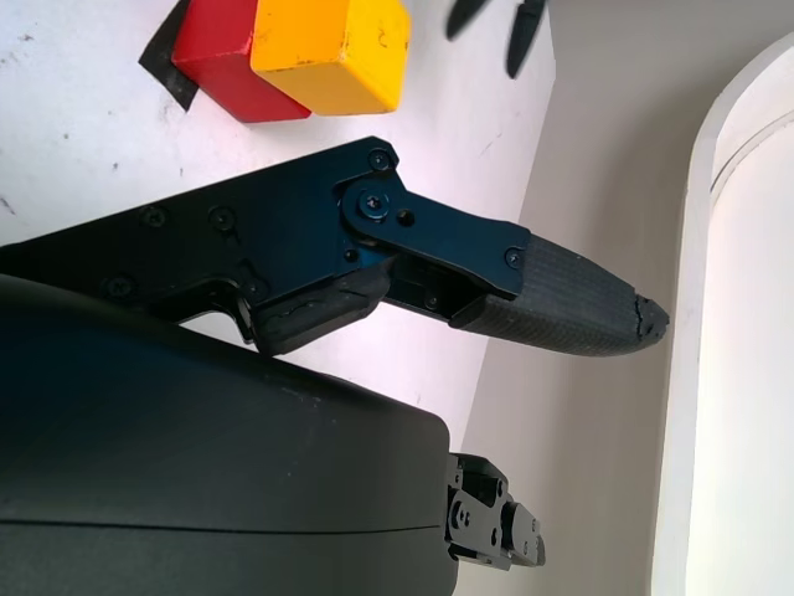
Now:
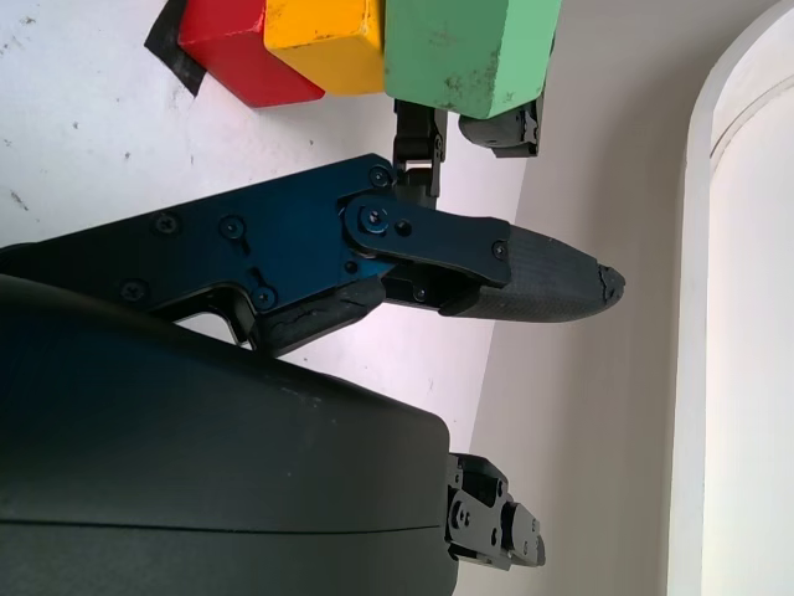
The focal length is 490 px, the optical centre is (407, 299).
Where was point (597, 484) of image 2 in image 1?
[587, 509]
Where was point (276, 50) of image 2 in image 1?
[261, 72]
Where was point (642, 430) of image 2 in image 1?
[634, 456]
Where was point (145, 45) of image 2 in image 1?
[139, 62]
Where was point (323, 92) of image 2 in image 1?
[309, 112]
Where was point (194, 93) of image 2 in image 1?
[185, 108]
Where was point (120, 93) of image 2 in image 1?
[112, 107]
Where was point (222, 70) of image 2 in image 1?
[214, 86]
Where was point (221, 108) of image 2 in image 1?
[211, 123]
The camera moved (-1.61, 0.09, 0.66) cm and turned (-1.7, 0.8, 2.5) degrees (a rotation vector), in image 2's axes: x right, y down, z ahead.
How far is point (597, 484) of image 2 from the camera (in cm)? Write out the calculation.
Same point in image 1: (587, 509)
Lens distortion: small
With the camera's turn undone = (587, 509) rotated by (1.7, -0.8, -2.5) degrees = (586, 483)
Shift in x = 586 - 597 = -11 px
Pixels from centre = 586 - 407 = 179 px
Depth = (focal length * move right - pixels from centre * move ahead) / shift = (490 * (-1.61) - 179 * 0.66) / (-11) = (-788.9 - 118.14) / (-11) = -907.04 / (-11) = 82.5 cm
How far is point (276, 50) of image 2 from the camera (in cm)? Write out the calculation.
Same point in image 1: (261, 72)
Lens distortion: small
With the camera's turn undone = (261, 72) rotated by (1.7, -0.8, -2.5) degrees = (241, 60)
Shift in x = 241 - 276 = -35 px
Pixels from centre = 241 - 407 = -166 px
Depth = (focal length * move right - pixels from centre * move ahead) / shift = (490 * (-1.61) - (-166) * 0.66) / (-35) = (-788.9 - (-109.56)) / (-35) = -679.34 / (-35) = 19.4 cm
